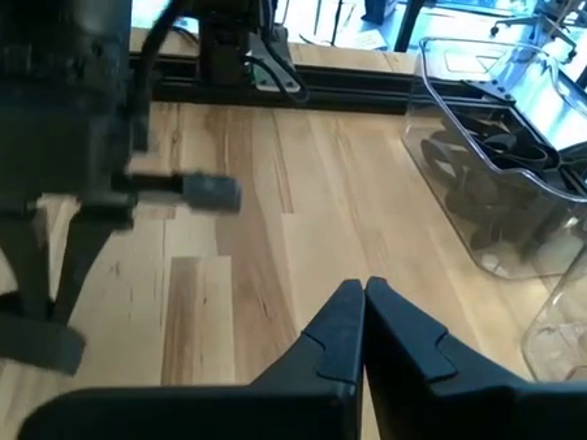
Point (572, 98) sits 264 cm from the camera.
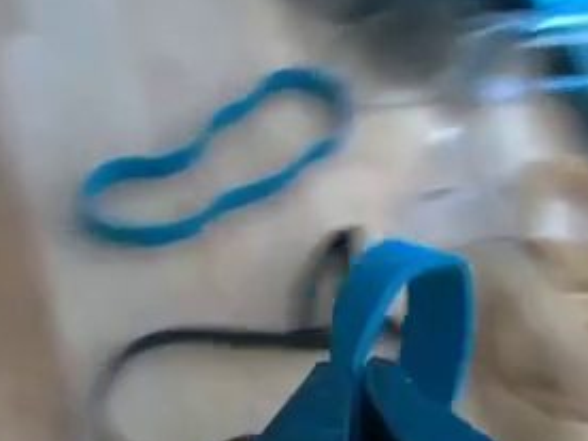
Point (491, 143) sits 40 cm from the camera.
